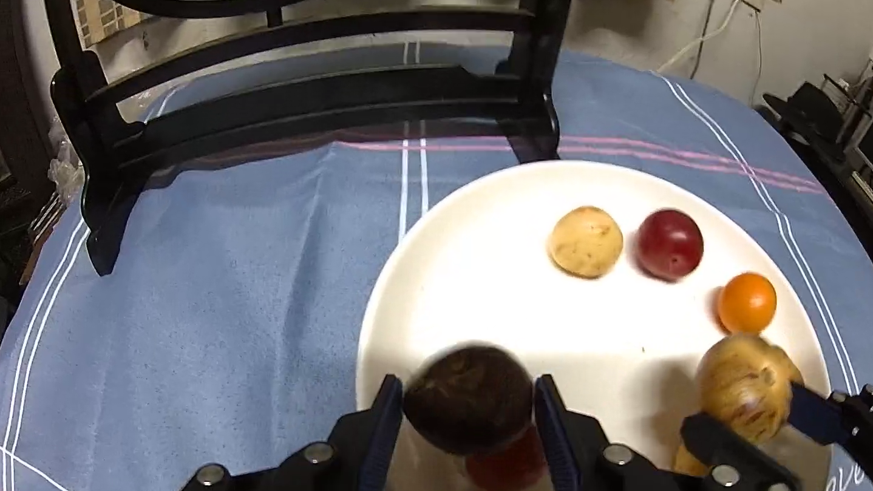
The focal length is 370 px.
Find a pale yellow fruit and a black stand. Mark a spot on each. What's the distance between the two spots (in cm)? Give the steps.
Pale yellow fruit: pixel (586, 241), depth ≈ 17.7 cm
Black stand: pixel (321, 103), depth ≈ 21.8 cm
Offset across the image ≈ 18.7 cm
Depth offset = 21.8 - 17.7 = 4.1 cm
Total distance = sqrt(offset across the image^2 + depth offset^2) = sqrt(18.7^2 + 4.1^2) = 19.1 cm
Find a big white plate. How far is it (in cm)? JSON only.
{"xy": [497, 291], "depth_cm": 18.4}
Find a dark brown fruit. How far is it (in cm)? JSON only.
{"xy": [469, 399], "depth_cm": 10.5}
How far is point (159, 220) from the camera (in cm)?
20.2
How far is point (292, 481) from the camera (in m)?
0.066
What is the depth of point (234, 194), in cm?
21.5
